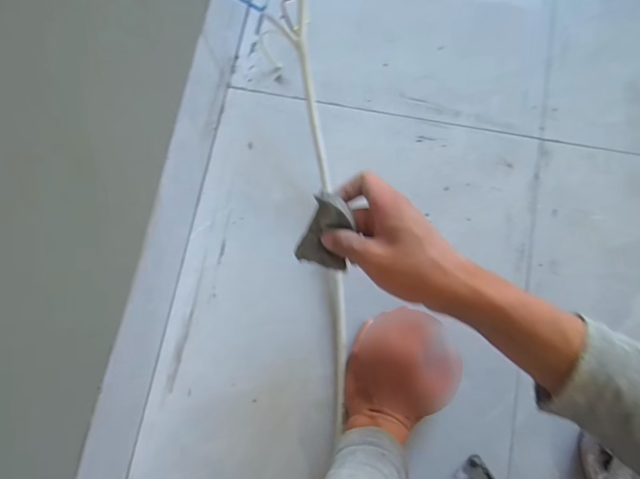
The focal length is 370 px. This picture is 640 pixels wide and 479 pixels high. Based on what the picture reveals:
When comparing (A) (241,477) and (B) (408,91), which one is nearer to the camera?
(A) (241,477)

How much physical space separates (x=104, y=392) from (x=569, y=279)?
54.1cm

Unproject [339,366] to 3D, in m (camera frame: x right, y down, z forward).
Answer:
(0.022, 0.141, 0.415)

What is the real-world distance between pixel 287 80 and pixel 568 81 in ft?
1.188

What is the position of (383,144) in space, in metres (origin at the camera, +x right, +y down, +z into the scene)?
(0.080, -0.120, 0.471)

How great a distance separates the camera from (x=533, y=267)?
17.20 inches

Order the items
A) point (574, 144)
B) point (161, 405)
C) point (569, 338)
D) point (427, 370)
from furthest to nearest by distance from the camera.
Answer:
point (574, 144) > point (161, 405) > point (427, 370) > point (569, 338)

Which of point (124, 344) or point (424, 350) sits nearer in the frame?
point (424, 350)

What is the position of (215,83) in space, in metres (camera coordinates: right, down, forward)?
(-0.126, -0.188, 0.452)

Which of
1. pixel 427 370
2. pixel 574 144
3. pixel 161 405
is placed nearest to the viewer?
pixel 427 370

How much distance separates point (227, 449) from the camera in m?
0.409

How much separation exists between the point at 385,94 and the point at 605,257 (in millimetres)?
328

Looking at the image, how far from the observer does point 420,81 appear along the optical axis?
1.596 ft

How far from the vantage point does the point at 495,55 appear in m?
0.491

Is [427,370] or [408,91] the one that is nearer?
[427,370]

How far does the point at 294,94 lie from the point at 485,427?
0.453 m

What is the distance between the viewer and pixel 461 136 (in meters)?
0.469

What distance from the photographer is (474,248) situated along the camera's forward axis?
444mm

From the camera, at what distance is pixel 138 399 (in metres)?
0.419

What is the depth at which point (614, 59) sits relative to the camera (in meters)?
0.483

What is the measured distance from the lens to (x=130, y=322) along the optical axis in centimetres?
42.9

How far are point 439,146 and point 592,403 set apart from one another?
31.8 centimetres

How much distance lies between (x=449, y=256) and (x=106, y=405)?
39.9 centimetres
